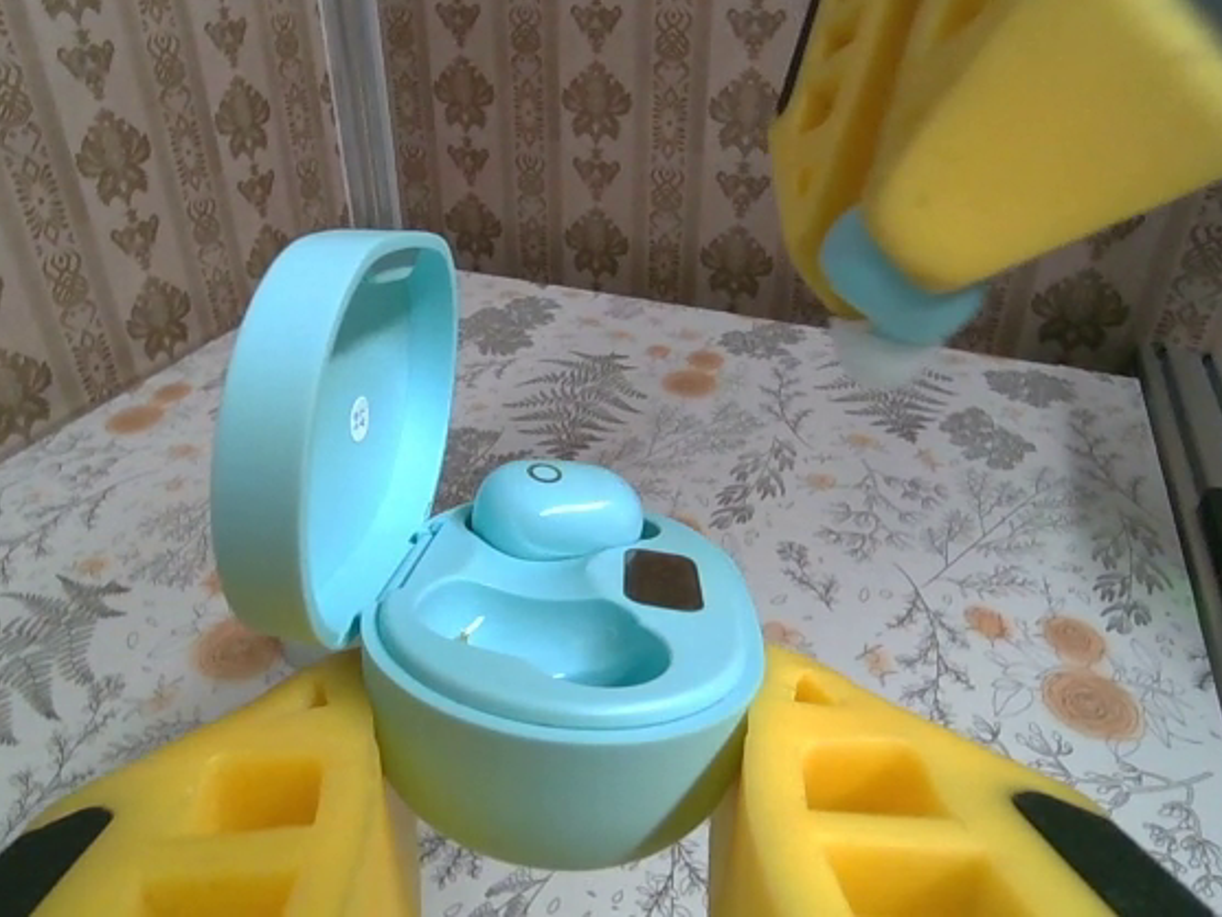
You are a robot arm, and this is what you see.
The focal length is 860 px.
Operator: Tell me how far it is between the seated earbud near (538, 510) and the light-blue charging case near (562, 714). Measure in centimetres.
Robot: around 3.4cm
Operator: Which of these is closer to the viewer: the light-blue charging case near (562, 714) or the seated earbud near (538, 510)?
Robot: the light-blue charging case
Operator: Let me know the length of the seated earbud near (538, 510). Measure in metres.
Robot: around 0.021m
